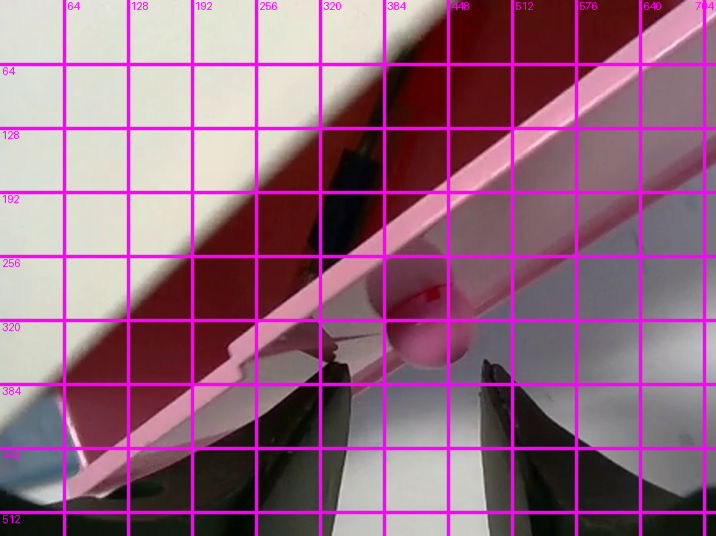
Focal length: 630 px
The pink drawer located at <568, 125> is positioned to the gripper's right.
